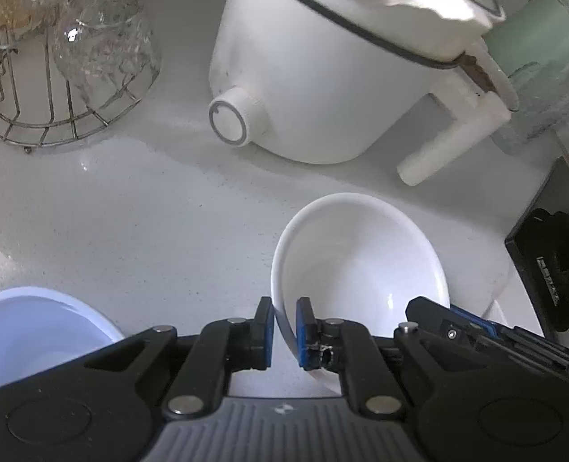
Q: Q: distance between the white electric pot seen at (331,58) and point (458,109)? Reply in plain English.
A: About 10.4 cm.
Q: Work out how far the white bowl seen at (358,268) is from the camera's viewpoint. Reply in plain English.
A: 22.1 cm.
Q: How far is point (449,121) located from the white bowl seen at (358,268)? Reply in plain English.
A: Roughly 27.7 cm in a straight line.
Q: What's the spatial distance between point (444,185) and the pale blue bowl seen at (17,340)? Reply in plain English.
A: Roughly 39.4 cm.
Q: How far is the white electric pot seen at (331,58) from where the picture was taken? Reply in plain English.
A: The white electric pot seen at (331,58) sits about 16.3 cm away.
